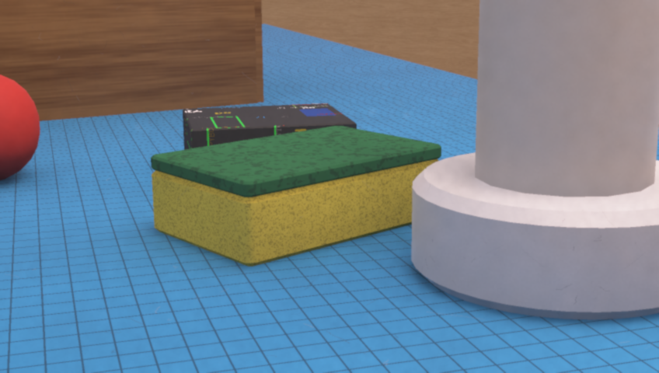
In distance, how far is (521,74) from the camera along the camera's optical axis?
12.04 inches

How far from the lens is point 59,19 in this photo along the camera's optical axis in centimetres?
66.6

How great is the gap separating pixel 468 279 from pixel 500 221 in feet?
0.077

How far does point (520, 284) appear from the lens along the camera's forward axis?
0.296m

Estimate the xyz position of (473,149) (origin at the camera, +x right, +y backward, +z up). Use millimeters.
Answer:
(85, -562, 22)

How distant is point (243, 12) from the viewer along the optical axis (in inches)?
28.71

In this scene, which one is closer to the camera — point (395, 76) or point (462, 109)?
point (462, 109)

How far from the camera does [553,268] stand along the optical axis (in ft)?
0.956

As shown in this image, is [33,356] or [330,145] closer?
[33,356]

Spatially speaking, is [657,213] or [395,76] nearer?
[657,213]

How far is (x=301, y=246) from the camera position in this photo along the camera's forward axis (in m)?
0.363

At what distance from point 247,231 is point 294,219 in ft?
0.069

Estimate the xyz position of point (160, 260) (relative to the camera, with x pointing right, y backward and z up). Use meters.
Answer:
(-0.064, -0.359, -0.028)

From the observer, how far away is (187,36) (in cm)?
71.2

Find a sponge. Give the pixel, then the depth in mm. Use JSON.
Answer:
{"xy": [287, 191], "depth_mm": 355}

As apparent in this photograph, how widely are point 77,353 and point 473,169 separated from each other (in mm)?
155

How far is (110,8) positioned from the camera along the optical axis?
68.1cm

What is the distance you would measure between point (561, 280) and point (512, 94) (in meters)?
0.063
